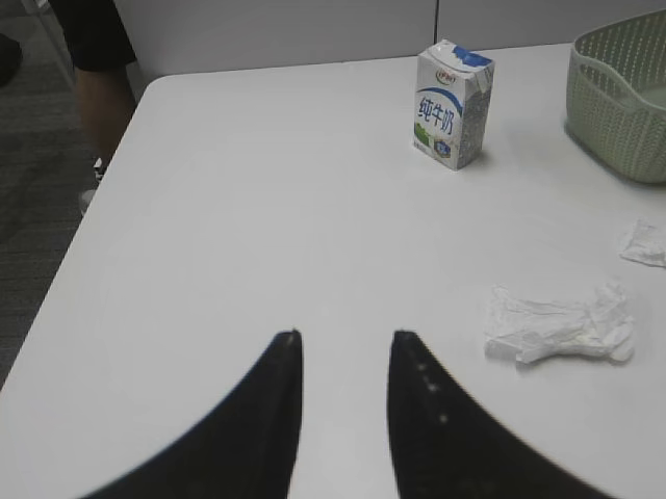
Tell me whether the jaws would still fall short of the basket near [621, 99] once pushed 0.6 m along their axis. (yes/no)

no

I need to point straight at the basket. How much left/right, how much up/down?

0.242 m to the right / 0.026 m up

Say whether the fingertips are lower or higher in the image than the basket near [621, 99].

lower

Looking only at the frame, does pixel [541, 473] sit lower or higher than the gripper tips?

lower

